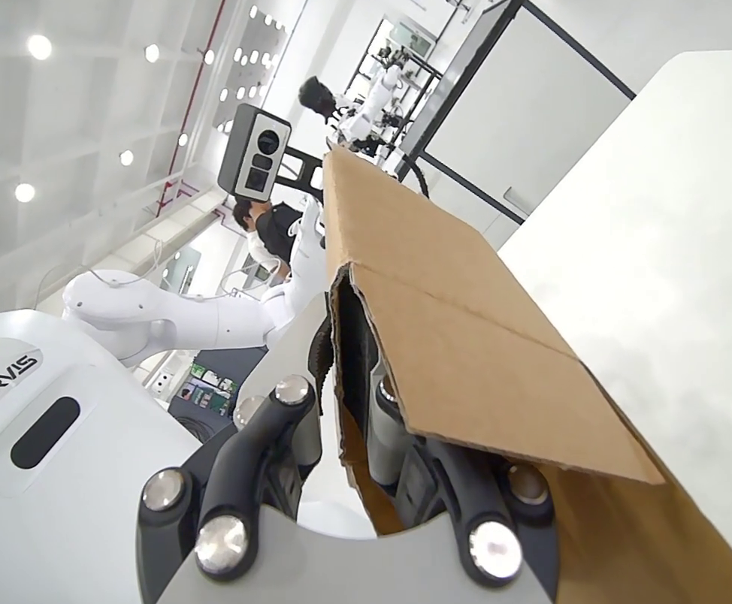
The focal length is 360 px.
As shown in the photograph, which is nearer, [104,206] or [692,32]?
[692,32]

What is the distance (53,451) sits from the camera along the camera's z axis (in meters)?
0.291

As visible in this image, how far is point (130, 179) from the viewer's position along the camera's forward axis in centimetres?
523.4

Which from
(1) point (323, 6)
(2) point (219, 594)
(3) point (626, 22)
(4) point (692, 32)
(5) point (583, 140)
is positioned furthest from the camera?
(1) point (323, 6)

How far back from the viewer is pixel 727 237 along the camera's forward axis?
33.3 centimetres

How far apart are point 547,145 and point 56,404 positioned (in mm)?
1001

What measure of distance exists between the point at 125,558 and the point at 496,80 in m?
0.996

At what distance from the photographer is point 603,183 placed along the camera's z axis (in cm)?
53.7

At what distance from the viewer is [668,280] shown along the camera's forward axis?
37.1cm

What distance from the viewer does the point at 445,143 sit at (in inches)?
34.35

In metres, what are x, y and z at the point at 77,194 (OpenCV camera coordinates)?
(-3.746, -1.370, 4.479)

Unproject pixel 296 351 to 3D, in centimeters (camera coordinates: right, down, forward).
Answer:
(-2.2, 1.5, 10.6)

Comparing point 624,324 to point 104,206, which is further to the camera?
point 104,206

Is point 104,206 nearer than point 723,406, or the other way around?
point 723,406

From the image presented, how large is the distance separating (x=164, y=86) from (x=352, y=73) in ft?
9.393

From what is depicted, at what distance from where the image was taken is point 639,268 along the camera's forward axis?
412 mm

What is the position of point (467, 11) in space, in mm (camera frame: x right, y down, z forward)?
(1493, -4396, 5275)

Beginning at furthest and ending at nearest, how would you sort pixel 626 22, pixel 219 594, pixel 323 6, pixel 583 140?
pixel 323 6
pixel 626 22
pixel 583 140
pixel 219 594

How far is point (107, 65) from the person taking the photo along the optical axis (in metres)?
4.024

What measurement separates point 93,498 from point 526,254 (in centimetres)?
66.3

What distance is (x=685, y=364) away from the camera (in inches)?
12.51

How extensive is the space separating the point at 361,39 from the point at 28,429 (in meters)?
7.088

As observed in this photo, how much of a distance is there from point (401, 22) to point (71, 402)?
704.6 cm
